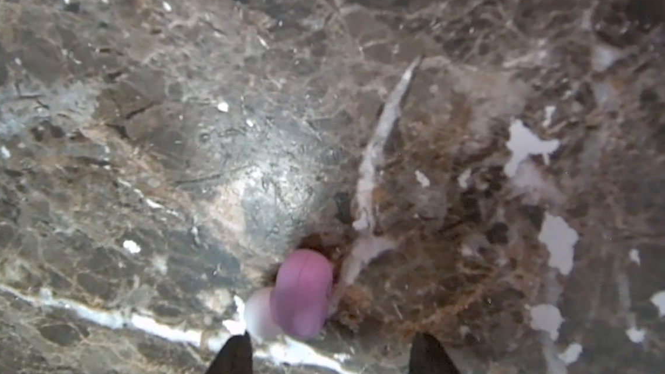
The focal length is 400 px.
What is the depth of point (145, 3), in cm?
10.6
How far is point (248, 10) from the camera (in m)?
0.102
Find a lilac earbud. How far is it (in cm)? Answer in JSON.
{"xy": [302, 289], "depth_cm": 10.0}
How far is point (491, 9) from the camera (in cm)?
9.1
